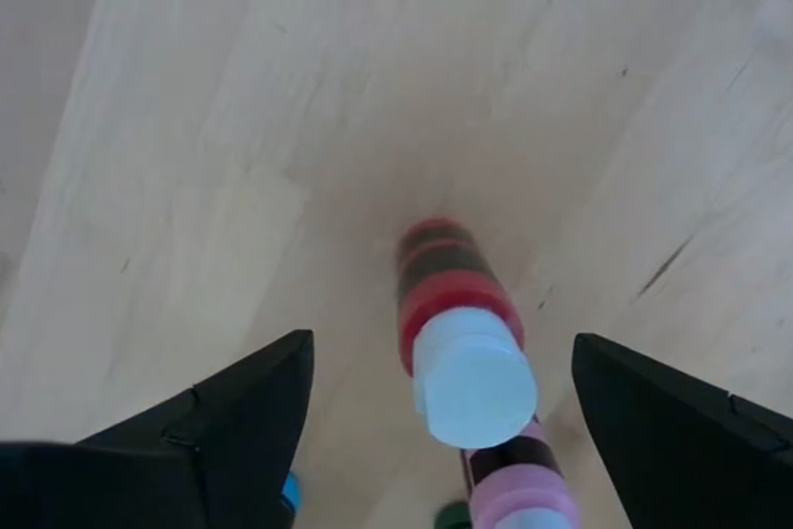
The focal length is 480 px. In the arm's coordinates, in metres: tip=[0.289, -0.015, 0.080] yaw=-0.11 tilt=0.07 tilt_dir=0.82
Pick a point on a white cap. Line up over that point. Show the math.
White cap: pixel (473, 376)
Where the gripper would land: (441, 352)
Offset right in the image ~ 0.006 m
Offset up in the image ~ -0.001 m
Image right, in the arm's axes = (cos(yaw), sin(yaw)) = (cos(-0.11), sin(-0.11)) = (0.994, -0.110)
Image up, in the arm's axes = (-sin(yaw), cos(yaw)) = (0.110, 0.994)
Move = offset right * image right + offset up * image up = 0.006 * (0.994, -0.110) + (-0.001) * (0.110, 0.994) = (0.006, -0.002) m
New position = tip + move = (0.289, -0.015) + (0.006, -0.002) = (0.295, -0.017) m
Length of the move = sqrt(0.006**2 + (-0.002)**2) = 0.006 m
Lined up already (within 0.02 m)? 0.006 < 0.02, so yes
